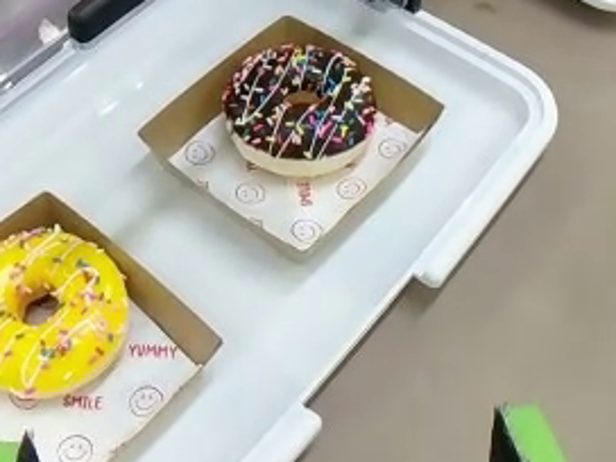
Give an estimate of the distance between the yellow donut at (35, 361) and the sprinkled donut at (297, 100). (Unit: meters) Tell me briefly. Around 0.215 metres.
Report the depth value at the yellow donut at (35, 361). (Unit: meters) Answer in a sentence. That's 0.399 metres.
Edge to edge, how wide is the sprinkled donut at (297, 100), in meters? Answer in a sentence. I'd estimate 0.090 metres.
How far does the camera sit from the sprinkled donut at (297, 100), in meters? Tell me briefly. About 0.487 metres.
